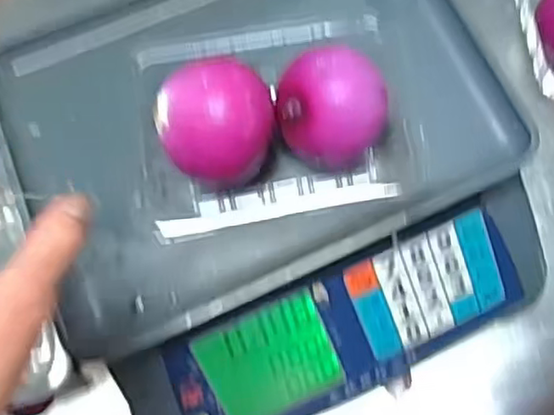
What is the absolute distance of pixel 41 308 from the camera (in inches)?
11.25

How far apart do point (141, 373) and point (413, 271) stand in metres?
0.199

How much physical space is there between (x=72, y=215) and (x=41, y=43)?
218mm

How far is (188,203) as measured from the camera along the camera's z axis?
0.437 m

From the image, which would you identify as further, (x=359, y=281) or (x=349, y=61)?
(x=359, y=281)

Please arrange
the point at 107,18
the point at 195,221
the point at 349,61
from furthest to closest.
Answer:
the point at 107,18, the point at 195,221, the point at 349,61

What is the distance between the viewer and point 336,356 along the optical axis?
47.0 cm

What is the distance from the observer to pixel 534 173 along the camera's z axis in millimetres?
538

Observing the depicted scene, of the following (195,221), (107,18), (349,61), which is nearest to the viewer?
(349,61)

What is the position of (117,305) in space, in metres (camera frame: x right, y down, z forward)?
(-0.100, 0.062, 0.424)

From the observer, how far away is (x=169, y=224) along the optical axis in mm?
436

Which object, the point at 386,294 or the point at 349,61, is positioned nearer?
the point at 349,61

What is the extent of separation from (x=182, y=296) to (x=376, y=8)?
0.819 ft

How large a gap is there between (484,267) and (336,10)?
224 mm

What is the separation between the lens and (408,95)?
1.457ft

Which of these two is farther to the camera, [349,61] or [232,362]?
[232,362]

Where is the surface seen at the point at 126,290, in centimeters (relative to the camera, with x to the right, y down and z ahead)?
(-9.6, 5.3, 42.8)

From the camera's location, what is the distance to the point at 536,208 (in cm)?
52.9

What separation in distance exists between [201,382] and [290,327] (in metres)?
0.070

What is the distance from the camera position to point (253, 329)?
452mm

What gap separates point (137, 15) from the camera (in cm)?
47.6

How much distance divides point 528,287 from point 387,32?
22.6cm

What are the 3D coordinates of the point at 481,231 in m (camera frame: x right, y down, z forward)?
(0.150, 0.018, 0.452)
